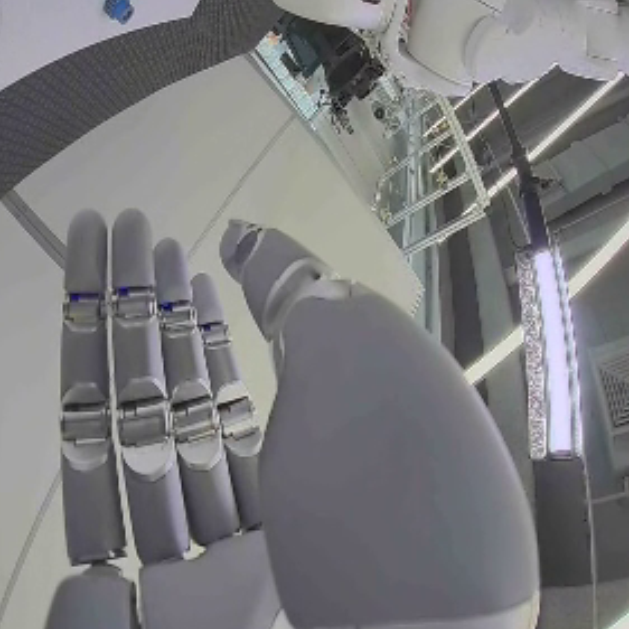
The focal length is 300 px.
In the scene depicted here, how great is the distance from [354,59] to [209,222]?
139.1 centimetres

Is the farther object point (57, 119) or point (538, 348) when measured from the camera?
point (538, 348)

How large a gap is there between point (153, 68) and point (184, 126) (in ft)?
3.100

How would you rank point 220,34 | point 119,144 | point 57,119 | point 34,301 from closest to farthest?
point 57,119
point 220,34
point 34,301
point 119,144

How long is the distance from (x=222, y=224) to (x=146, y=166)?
0.375 metres

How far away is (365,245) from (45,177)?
134.5cm

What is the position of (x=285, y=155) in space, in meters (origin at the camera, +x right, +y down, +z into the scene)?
(-0.125, -0.577, 1.304)

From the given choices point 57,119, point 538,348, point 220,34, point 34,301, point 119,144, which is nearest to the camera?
point 57,119

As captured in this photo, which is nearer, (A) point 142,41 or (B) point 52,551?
(A) point 142,41

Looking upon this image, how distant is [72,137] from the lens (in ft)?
0.904

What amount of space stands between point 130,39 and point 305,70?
5.921 feet

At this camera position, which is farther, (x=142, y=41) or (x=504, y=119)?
(x=504, y=119)

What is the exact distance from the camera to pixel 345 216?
1388 millimetres

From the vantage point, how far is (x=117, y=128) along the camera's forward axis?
0.963m

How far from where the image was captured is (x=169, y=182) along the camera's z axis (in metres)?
1.115

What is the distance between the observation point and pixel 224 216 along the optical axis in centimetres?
123.6

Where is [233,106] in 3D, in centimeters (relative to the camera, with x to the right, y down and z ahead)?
(-35.1, -76.2, 123.1)

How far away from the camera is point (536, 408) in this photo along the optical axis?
1.663 ft

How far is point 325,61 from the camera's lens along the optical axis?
1657mm

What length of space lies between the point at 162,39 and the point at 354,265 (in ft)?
3.893

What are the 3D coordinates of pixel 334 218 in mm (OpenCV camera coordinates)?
(95, -356, 1376)

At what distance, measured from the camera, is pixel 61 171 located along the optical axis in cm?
80.0

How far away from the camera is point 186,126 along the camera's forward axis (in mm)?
1144
